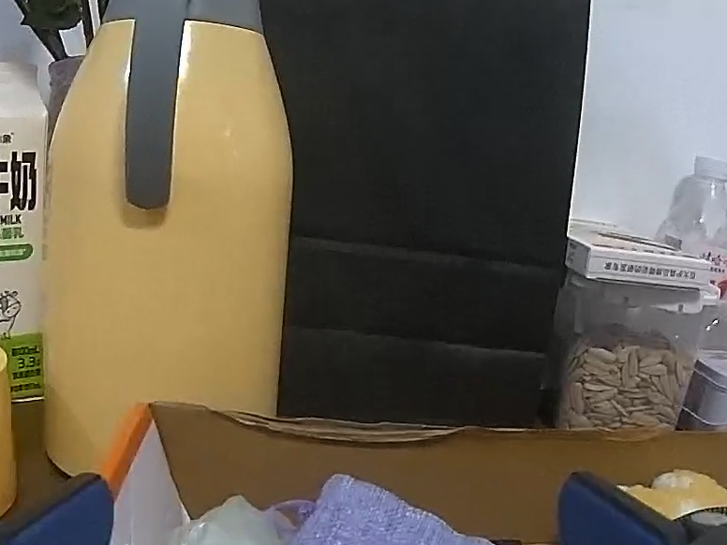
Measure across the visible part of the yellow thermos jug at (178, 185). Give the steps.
Actual size ~ 12.8 cm
Endpoints: (49, 178), (289, 192)
Size in the image = sqrt((289 - 49)**2 + (192 - 178)**2) = 240 px
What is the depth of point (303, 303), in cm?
48.8
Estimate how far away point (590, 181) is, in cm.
57.9
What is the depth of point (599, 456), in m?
0.328
